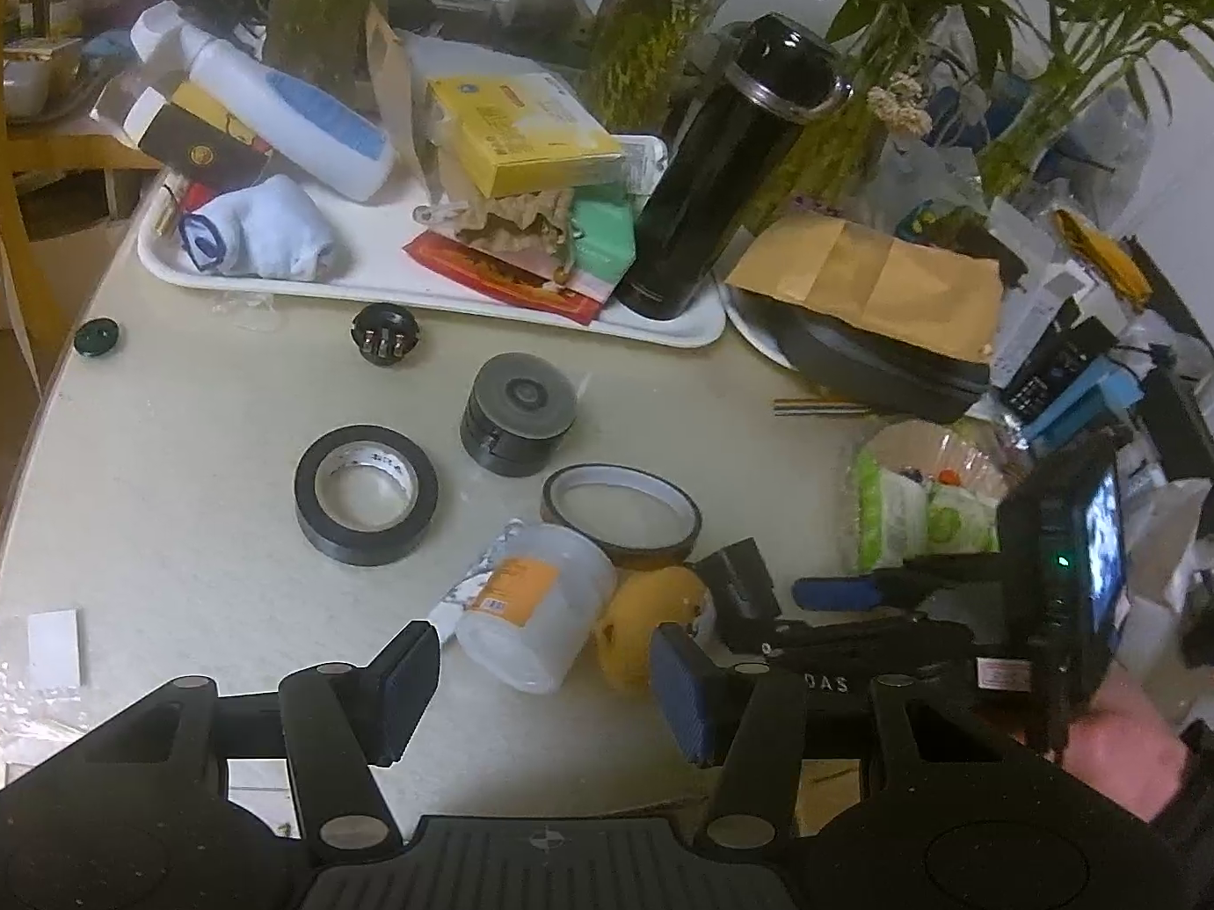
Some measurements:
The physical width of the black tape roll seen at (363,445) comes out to 2.8 inches.
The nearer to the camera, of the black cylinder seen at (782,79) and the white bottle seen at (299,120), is the black cylinder.
